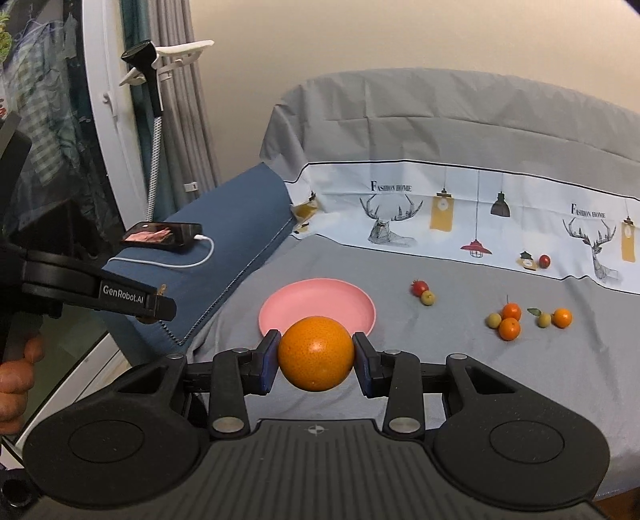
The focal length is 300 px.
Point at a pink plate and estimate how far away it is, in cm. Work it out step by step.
Position in the image: (339, 300)
Endpoints: (262, 306), (374, 306)
Size in pixels = 374 − 262 = 112 px
True size ≈ 19.9 cm
Distance = focal length × true size ÷ size in pixels = 300 × 19.9 ÷ 112 = 53.3 cm
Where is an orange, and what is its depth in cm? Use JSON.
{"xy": [316, 353], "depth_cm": 11.5}
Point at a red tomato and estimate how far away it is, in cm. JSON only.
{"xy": [419, 286], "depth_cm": 55.6}
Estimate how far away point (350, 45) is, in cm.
76.8
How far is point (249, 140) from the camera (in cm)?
109.5
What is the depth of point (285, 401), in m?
0.392
